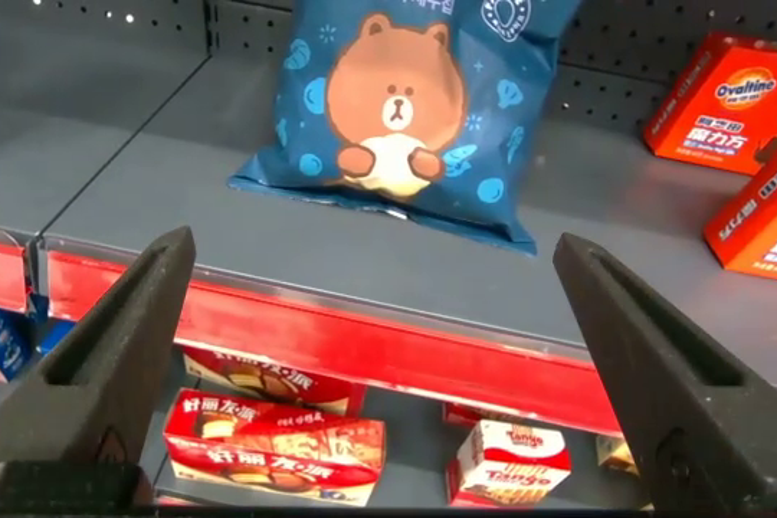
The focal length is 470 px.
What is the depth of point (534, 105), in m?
0.299
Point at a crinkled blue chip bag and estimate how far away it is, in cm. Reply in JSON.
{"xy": [415, 76], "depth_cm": 27.0}
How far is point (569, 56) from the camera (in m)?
0.457
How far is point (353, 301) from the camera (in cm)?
26.6
